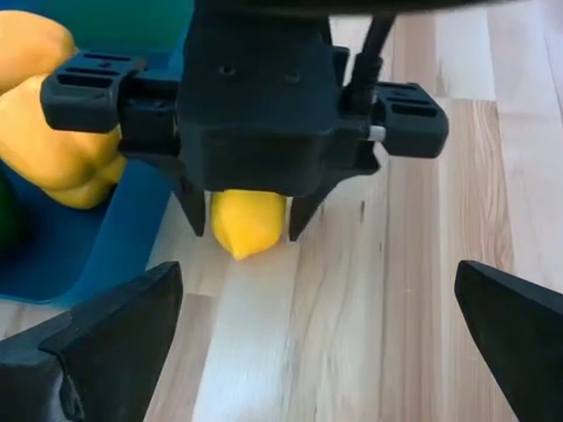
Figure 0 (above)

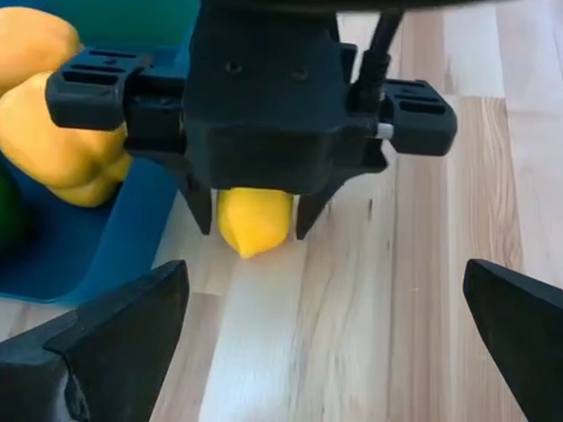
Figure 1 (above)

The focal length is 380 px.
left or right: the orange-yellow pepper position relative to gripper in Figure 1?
left

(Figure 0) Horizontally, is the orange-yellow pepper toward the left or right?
left

